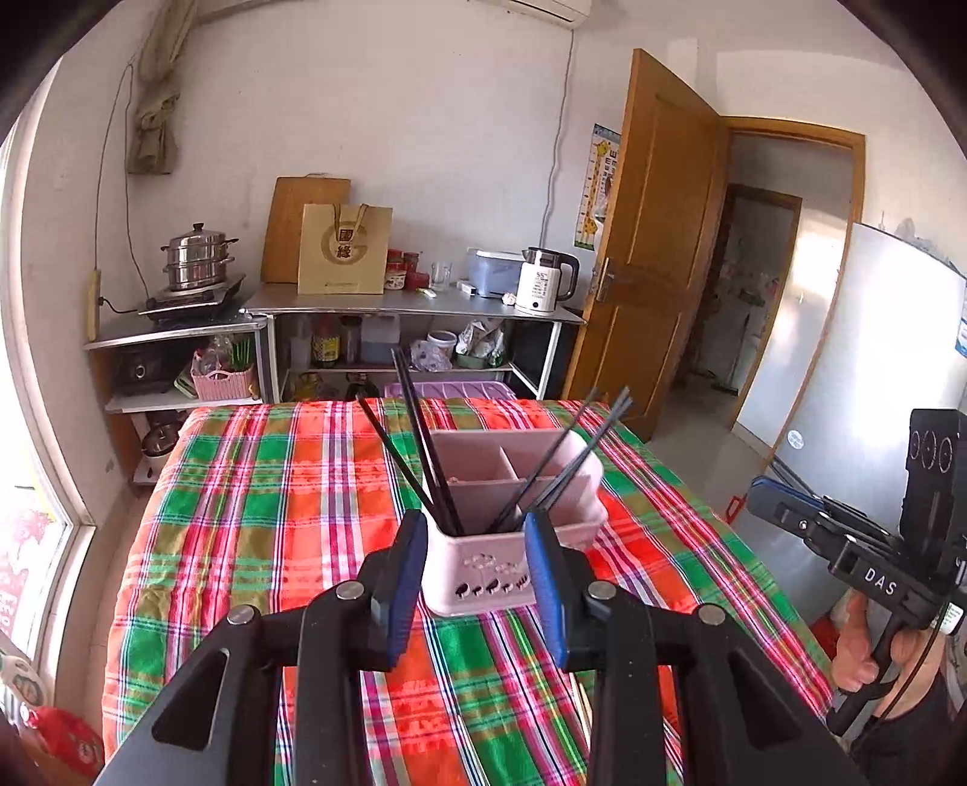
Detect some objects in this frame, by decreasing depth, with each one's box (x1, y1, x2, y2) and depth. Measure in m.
1. pink plastic basket: [384, 380, 517, 400], 1.589 m
2. blue-gray plastic container: [467, 248, 524, 299], 1.386 m
3. wooden door: [564, 50, 728, 439], 1.291 m
4. white electric kettle: [516, 247, 580, 314], 1.238 m
5. wooden cutting board: [261, 175, 351, 284], 1.201 m
6. beige paper bag: [298, 204, 392, 294], 1.094 m
7. pink plastic basket: [192, 366, 259, 401], 0.971 m
8. plaid tablecloth: [103, 400, 832, 786], 0.365 m
9. pink plastic basket: [422, 429, 607, 617], 0.284 m

